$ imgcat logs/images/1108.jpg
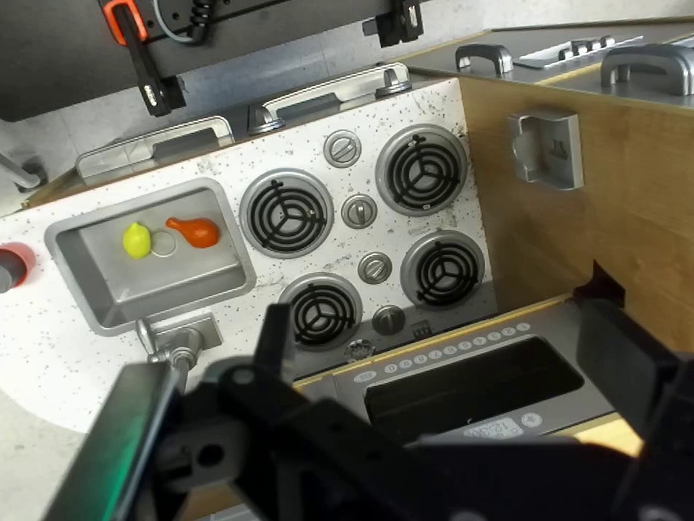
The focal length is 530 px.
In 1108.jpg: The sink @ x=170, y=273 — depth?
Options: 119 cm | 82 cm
82 cm
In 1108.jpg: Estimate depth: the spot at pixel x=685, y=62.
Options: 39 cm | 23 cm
39 cm
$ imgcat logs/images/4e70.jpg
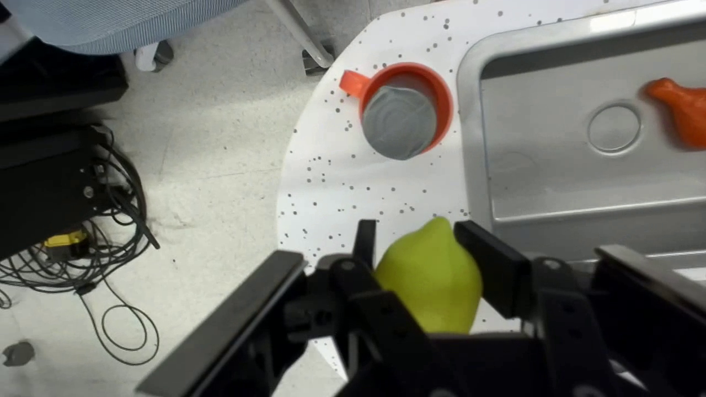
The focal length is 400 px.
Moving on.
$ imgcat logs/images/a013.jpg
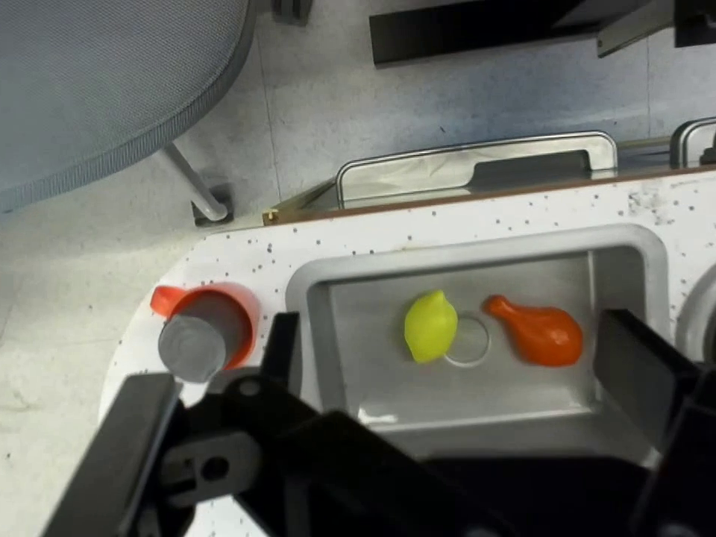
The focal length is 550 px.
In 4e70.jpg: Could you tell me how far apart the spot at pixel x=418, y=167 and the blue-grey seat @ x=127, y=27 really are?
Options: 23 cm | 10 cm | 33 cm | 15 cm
33 cm
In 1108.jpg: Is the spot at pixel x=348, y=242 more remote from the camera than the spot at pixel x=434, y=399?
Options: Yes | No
Yes
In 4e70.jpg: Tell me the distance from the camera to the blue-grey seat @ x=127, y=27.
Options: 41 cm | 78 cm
41 cm
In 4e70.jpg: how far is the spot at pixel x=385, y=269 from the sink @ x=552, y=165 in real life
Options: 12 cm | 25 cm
25 cm
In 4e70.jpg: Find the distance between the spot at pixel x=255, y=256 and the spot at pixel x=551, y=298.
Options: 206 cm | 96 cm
96 cm
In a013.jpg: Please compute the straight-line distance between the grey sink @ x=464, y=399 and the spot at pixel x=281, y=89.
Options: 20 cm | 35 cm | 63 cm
63 cm
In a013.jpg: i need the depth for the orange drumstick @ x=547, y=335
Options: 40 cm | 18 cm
40 cm
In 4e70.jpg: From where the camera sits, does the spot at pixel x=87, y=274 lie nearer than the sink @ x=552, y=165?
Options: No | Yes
No
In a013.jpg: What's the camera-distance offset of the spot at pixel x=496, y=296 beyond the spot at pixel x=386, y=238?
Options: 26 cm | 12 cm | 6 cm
6 cm
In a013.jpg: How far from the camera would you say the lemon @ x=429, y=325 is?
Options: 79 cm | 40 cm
40 cm
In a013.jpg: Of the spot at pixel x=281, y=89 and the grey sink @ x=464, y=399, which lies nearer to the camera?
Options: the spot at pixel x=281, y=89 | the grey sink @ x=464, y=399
the grey sink @ x=464, y=399
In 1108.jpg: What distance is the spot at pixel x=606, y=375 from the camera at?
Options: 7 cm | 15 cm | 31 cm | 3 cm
15 cm
